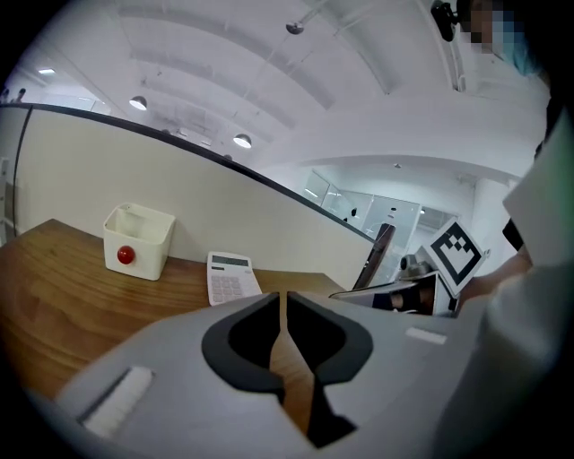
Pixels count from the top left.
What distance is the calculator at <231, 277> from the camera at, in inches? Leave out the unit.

11.4

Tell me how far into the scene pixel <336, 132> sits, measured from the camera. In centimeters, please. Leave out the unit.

219.7

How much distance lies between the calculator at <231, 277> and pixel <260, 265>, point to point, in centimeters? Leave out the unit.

14.1

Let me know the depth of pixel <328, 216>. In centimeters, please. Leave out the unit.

52.3

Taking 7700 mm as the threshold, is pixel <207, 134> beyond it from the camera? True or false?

false

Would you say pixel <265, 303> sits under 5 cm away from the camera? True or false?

false

